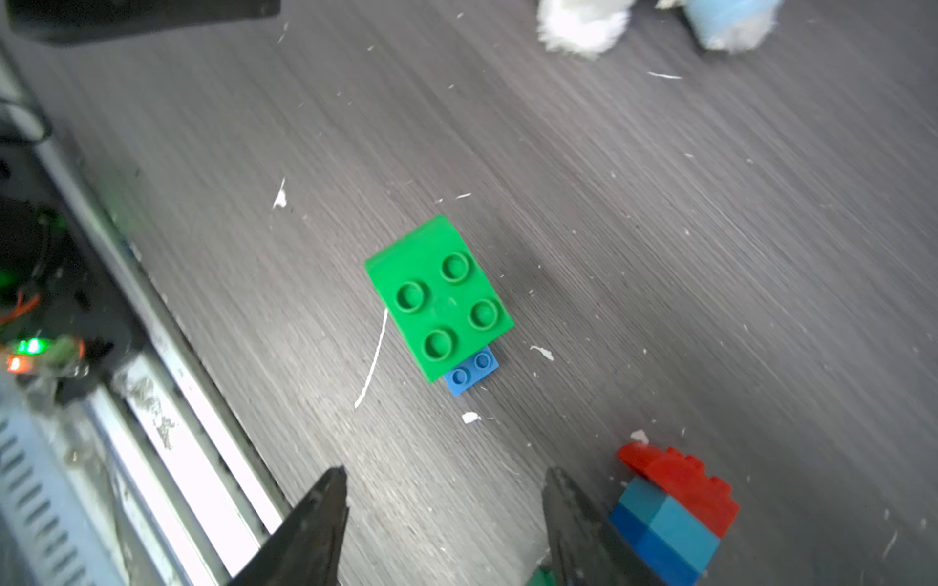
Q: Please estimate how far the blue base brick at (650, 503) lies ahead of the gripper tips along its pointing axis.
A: 0.05 m
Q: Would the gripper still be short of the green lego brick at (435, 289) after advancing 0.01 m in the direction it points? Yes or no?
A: yes
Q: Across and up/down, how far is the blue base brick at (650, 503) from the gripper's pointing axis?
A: 0.10 m to the right, then 0.08 m down
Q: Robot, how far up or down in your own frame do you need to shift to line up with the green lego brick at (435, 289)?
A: 0.04 m up
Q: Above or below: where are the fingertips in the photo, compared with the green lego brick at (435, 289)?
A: below
